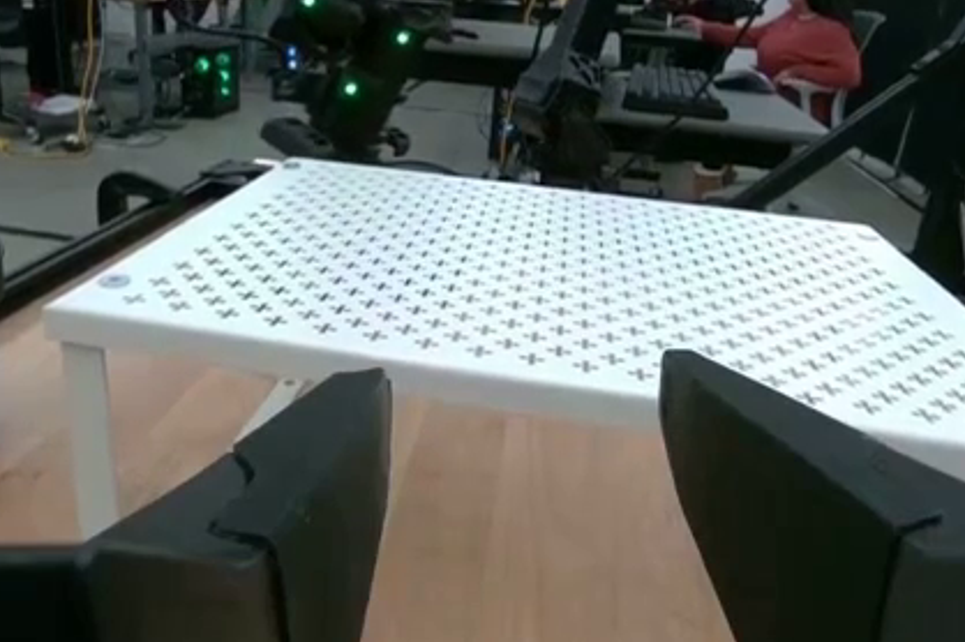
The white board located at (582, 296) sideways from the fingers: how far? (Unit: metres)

0.038 right

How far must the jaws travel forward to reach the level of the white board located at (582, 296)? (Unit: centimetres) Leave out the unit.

15.7

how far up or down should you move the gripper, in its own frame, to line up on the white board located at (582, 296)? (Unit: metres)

0.056 down

